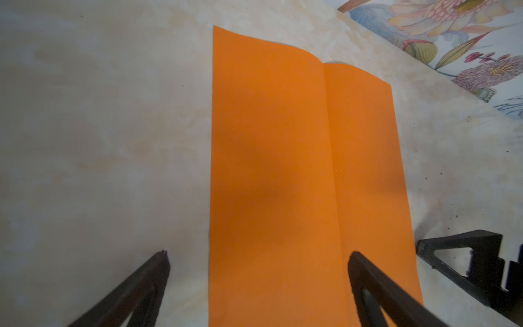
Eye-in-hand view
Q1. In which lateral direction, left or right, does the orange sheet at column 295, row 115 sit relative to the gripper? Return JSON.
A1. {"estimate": "right"}

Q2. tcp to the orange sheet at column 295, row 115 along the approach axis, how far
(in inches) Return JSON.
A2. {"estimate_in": 3.4}

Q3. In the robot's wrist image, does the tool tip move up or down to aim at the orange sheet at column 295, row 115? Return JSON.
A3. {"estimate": "up"}

